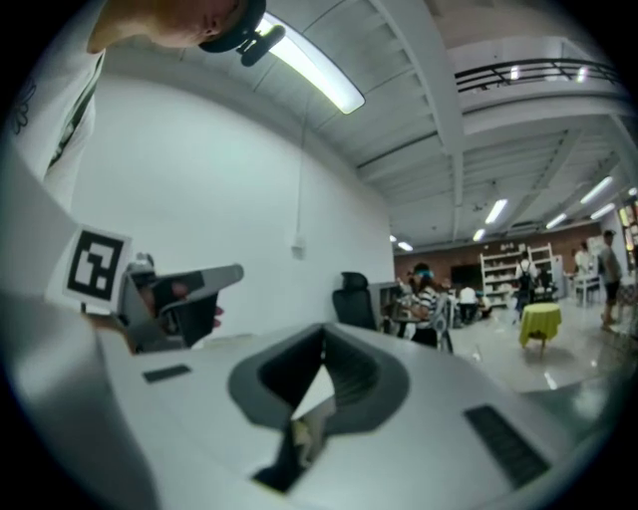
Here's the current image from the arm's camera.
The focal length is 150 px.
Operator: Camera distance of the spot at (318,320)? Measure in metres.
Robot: approximately 1.06 meters
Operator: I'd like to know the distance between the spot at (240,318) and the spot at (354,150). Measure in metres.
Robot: approximately 1.99 meters
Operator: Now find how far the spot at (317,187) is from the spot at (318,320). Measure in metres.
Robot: approximately 1.08 meters
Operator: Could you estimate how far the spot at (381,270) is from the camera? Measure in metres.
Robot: approximately 1.99 meters
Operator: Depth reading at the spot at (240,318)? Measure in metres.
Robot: approximately 0.68 meters
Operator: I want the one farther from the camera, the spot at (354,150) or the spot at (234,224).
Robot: the spot at (354,150)
